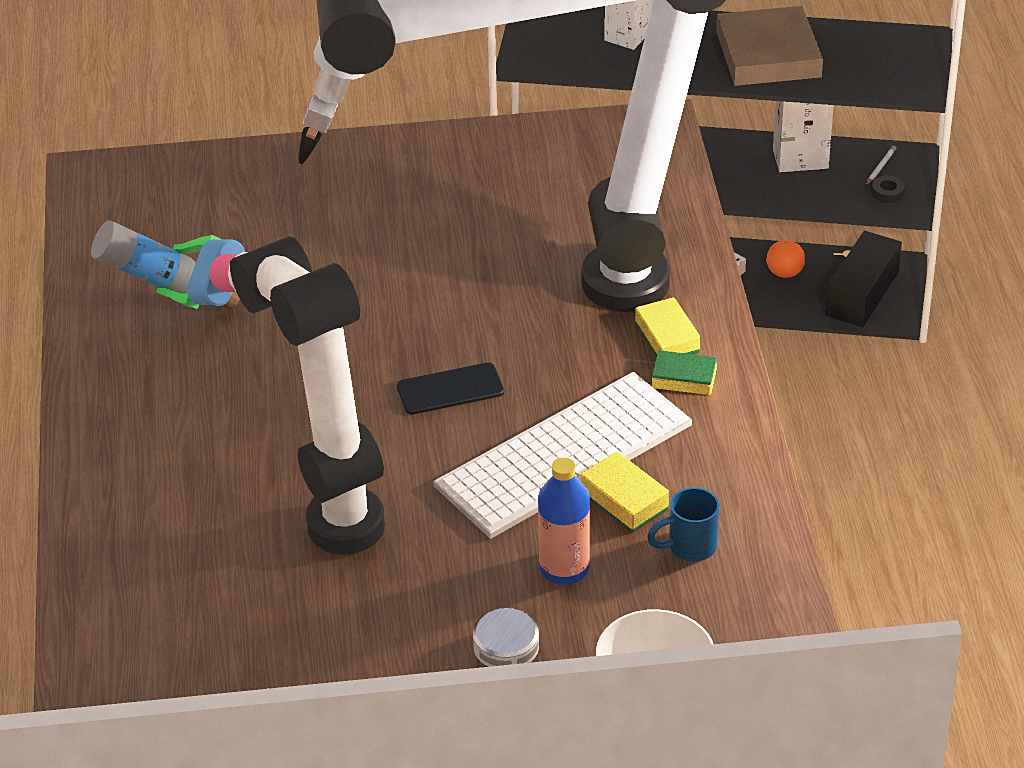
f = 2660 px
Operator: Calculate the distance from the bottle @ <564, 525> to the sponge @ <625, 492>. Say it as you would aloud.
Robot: eighteen centimetres
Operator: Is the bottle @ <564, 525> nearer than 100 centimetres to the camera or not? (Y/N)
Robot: N
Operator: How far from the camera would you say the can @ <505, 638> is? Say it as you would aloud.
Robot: three hundred forty-two centimetres
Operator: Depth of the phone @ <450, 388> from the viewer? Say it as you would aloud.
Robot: three hundred eighty-one centimetres
